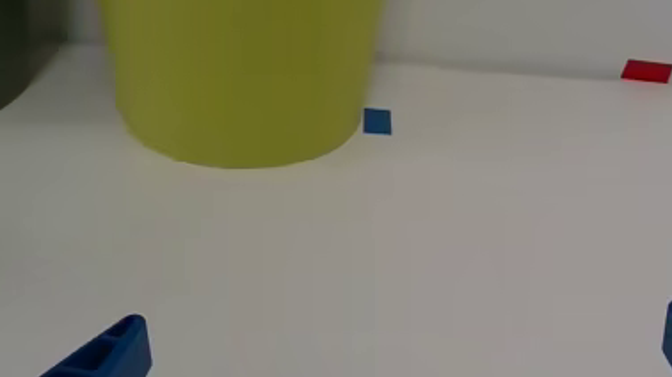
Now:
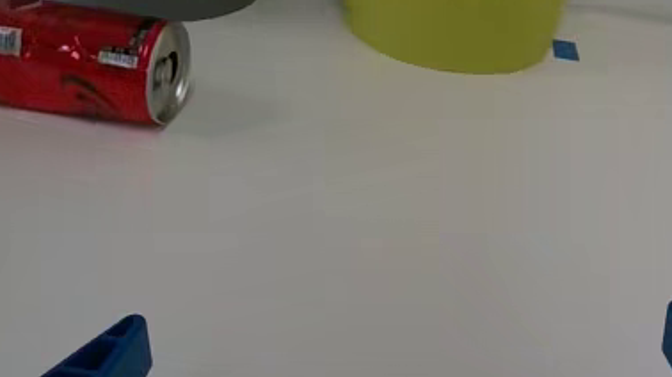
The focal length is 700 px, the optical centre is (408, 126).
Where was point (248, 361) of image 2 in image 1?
out of view
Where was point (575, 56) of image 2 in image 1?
[388, 128]
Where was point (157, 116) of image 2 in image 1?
out of view
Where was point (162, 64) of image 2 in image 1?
out of view
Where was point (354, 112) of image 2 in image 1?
[109, 248]
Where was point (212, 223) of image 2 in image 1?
out of view
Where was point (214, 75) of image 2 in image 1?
out of view
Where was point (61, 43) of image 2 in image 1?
out of view
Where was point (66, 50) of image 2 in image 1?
out of view
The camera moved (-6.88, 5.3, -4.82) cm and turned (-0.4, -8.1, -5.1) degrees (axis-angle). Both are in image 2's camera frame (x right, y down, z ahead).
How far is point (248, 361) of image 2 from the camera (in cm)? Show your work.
In image 1: out of view, so can't triangulate
Estimated depth: about 23.3 cm
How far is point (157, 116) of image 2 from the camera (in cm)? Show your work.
In image 1: out of view, so can't triangulate
Estimated depth: about 34.3 cm
